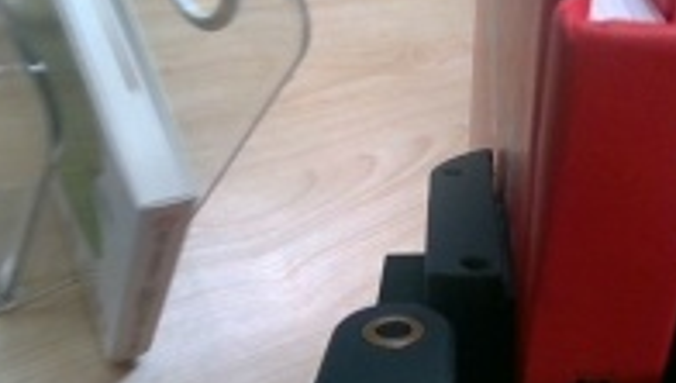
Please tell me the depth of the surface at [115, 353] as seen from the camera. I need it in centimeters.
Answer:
about 30.3 cm
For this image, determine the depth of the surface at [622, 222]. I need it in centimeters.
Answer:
about 5.9 cm
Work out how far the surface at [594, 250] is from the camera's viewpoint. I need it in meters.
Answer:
about 0.061 m
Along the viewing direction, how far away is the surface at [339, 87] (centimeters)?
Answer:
about 45.3 cm
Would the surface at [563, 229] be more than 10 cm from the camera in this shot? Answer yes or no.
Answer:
no
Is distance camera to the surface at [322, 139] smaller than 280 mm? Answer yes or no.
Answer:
no
